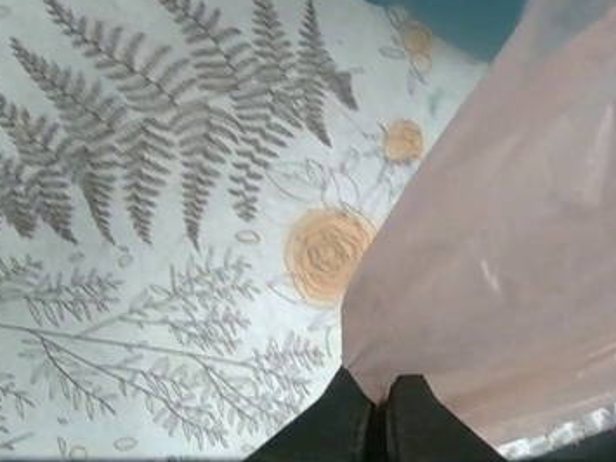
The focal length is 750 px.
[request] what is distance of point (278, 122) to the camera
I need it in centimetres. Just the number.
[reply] 30.0
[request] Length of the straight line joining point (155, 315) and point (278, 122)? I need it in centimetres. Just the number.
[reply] 8.8
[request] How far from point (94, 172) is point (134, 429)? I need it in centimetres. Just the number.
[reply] 9.6
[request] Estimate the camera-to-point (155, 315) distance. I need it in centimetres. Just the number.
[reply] 28.7
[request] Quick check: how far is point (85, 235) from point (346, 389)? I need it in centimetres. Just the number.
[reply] 18.6
